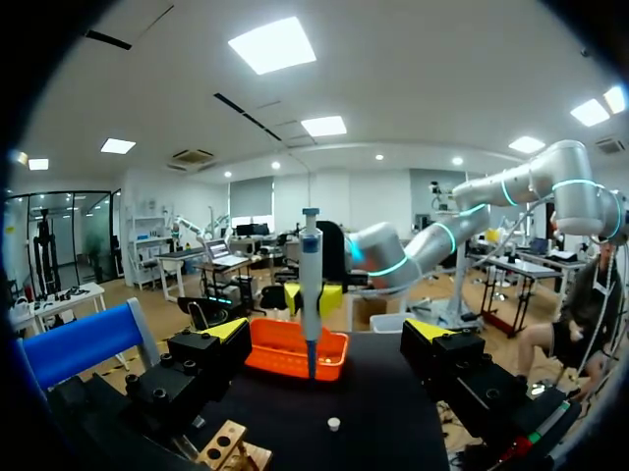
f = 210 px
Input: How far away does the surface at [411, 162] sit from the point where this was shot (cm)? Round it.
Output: 429 centimeters
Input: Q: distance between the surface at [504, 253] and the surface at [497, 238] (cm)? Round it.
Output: 33 centimeters
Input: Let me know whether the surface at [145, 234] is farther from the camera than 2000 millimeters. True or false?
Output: True
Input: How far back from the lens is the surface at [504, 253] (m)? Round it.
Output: 2.91 meters
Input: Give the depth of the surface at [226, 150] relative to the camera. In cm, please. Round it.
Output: 340 centimeters
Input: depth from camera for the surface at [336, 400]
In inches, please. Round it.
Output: 14 inches
